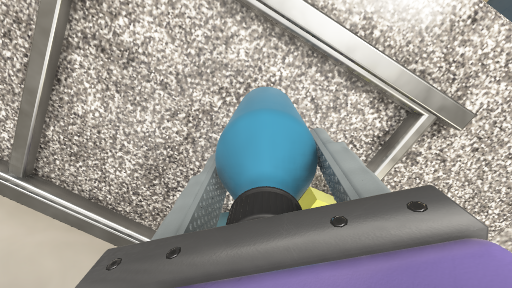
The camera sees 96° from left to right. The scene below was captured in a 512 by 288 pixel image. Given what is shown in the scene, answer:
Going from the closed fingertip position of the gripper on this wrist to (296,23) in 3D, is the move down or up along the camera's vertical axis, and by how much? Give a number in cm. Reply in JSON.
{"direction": "up", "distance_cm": 17.1}

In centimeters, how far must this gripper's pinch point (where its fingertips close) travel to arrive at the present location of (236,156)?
6.4

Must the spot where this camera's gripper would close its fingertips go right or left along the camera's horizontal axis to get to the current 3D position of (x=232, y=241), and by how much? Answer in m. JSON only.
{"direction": "left", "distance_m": 0.017}

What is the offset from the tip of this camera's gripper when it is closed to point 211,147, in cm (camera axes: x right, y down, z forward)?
(-9.0, -0.2, 23.0)

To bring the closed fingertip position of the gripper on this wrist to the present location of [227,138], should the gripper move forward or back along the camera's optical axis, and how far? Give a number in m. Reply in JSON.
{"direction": "back", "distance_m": 0.046}

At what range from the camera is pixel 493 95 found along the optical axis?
14.24 inches

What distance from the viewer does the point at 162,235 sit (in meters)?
0.099

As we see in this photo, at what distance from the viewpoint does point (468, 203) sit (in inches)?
16.92

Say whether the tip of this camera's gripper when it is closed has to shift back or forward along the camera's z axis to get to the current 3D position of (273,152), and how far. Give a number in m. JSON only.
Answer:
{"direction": "back", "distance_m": 0.068}

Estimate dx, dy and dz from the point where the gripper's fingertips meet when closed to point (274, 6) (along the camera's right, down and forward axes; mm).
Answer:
(14, -190, 118)

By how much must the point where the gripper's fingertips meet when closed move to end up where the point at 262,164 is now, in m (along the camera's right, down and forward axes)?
(-0.007, 0.002, -0.073)

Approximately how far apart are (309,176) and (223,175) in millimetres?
50

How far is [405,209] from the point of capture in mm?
62

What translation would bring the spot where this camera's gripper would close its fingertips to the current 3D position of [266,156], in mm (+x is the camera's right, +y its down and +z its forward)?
(-5, -2, -70)

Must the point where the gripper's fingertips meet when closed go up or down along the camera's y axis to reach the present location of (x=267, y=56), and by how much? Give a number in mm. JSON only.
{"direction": "up", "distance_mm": 144}

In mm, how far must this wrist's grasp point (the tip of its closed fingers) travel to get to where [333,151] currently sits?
65

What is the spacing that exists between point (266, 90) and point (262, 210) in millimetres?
176

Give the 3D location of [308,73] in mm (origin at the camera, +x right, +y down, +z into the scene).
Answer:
(83, -111, 363)

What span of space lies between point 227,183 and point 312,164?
0.169 feet

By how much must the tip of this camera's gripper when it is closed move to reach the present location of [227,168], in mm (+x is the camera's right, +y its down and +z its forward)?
(-26, 5, -57)
